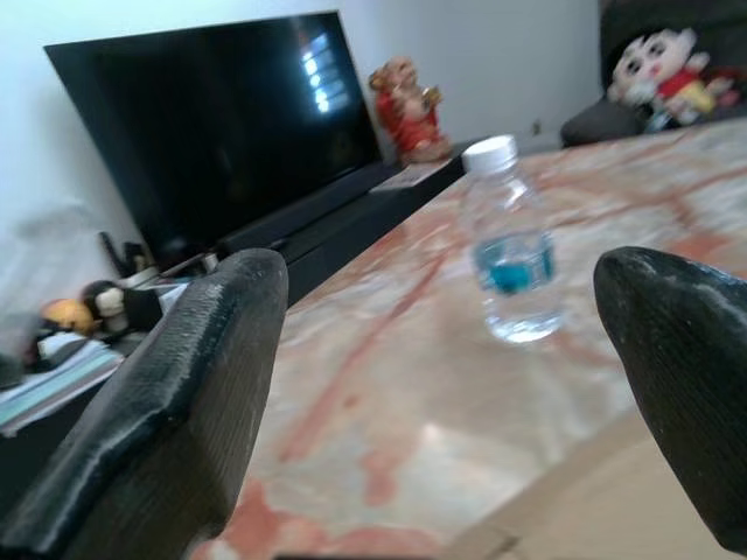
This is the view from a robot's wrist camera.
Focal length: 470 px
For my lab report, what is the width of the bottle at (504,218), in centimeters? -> 4.8cm
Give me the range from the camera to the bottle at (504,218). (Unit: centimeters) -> 29.2cm
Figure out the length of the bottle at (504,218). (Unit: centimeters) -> 13.5cm
